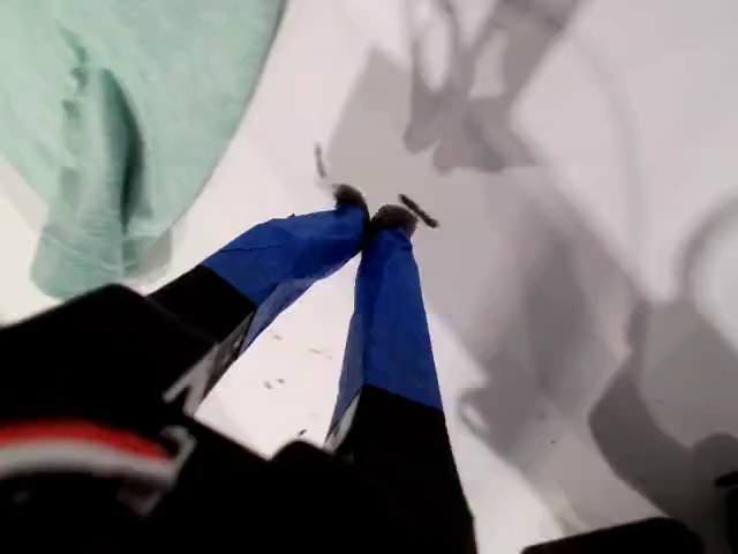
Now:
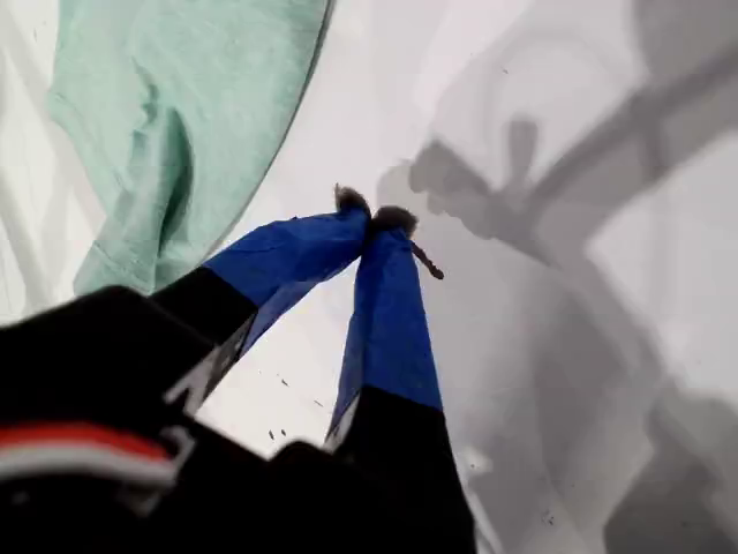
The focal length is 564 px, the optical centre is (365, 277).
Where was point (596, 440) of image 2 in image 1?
[582, 348]
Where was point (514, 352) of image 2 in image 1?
[504, 282]
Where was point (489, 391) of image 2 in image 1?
[482, 318]
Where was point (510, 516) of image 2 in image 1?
[507, 422]
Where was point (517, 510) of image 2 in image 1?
[513, 416]
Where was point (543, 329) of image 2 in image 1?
[530, 258]
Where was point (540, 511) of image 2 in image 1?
[534, 414]
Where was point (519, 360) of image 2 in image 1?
[509, 288]
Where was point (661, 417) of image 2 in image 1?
[638, 322]
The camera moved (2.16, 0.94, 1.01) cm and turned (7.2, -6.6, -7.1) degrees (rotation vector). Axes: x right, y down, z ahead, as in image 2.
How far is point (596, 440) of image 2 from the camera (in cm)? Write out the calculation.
Same point in image 1: (582, 348)
Lens distortion: small
Without the rotation = (582, 348) rotated by (-7.2, 6.6, 7.1) degrees = (652, 460)
Shift in x = 652 − 596 = 56 px
Pixels from centre = 652 − 365 = 287 px
Depth = (focal length × move right − pixels from centre × move ahead) / shift = (564 × 2.16 − 287 × 1.01) / 56 = (1218.24 − 289.87) / 56 = 928.37 / 56 = 16.6 cm
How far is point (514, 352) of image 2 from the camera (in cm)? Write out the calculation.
Same point in image 1: (504, 282)
Lens distortion: small
Without the rotation = (504, 282) rotated by (-7.2, 6.6, 7.1) degrees = (571, 377)
Shift in x = 571 − 514 = 57 px
Pixels from centre = 571 − 365 = 206 px
Depth = (focal length × move right − pixels from centre × move ahead) / shift = (564 × 2.16 − 206 × 1.01) / 57 = (1218.24 − 208.06) / 57 = 1010.18 / 57 = 17.7 cm
